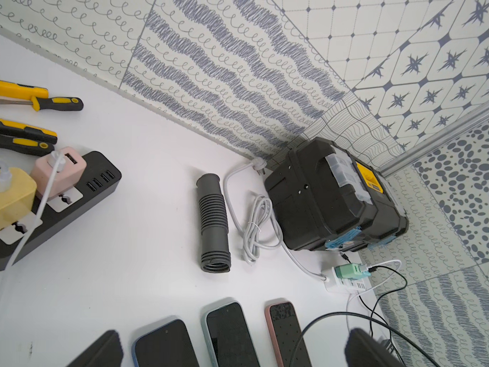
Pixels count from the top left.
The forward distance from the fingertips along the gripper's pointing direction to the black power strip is 219 mm.
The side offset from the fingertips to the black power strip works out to 167 mm left.
